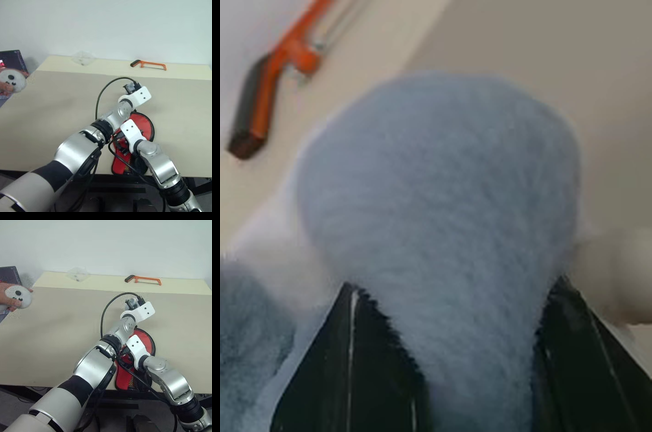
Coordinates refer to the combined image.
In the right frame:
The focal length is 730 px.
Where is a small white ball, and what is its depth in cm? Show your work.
Position in the image: (640, 274)
Opposite edges: (635, 228), (635, 324)
Size in the image = 324 - 228 = 96 px
Actual size ≈ 1.3 cm
Depth = focal length × actual size / size in the image = 730 × 1.3 / 96 = 9.9 cm
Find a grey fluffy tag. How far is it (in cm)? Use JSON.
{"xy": [441, 188], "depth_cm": 8.1}
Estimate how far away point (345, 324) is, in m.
0.07
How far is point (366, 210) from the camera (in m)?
0.08
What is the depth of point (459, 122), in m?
0.09
